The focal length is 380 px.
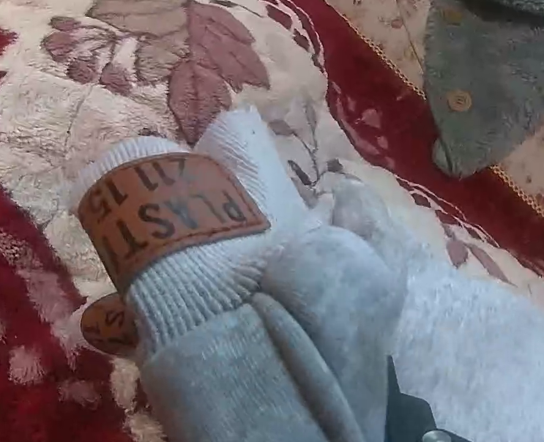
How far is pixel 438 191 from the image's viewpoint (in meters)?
0.375

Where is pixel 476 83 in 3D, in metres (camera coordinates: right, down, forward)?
(0.226, -0.168, 0.368)

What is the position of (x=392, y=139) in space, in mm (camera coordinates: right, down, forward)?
(128, -91, 390)

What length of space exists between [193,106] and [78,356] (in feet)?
0.522

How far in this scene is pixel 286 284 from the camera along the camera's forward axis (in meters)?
0.071

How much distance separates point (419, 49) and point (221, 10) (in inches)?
9.99

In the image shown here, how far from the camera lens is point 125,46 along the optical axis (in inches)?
7.91

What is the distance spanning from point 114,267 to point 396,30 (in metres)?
0.455

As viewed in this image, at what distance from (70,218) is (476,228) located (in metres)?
0.356

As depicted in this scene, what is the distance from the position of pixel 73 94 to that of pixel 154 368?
16.3 centimetres

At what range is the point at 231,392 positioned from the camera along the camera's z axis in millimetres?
61

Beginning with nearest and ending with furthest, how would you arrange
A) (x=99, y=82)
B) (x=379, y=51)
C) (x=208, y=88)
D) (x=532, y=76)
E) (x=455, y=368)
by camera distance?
(x=455, y=368), (x=99, y=82), (x=208, y=88), (x=532, y=76), (x=379, y=51)

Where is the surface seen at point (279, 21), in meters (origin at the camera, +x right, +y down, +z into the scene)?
(-0.002, -0.191, 0.325)

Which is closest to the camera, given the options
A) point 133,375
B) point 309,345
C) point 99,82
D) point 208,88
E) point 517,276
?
point 309,345

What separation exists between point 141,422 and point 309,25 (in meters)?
0.381

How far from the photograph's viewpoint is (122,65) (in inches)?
7.69

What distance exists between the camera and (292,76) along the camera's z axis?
315 millimetres

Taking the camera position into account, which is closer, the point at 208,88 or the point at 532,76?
the point at 208,88

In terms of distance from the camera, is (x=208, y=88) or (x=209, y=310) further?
(x=208, y=88)

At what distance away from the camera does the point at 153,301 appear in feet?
0.233

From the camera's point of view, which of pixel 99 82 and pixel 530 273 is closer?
pixel 99 82

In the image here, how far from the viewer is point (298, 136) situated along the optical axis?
12.54 inches

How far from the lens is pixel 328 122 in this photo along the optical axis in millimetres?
353
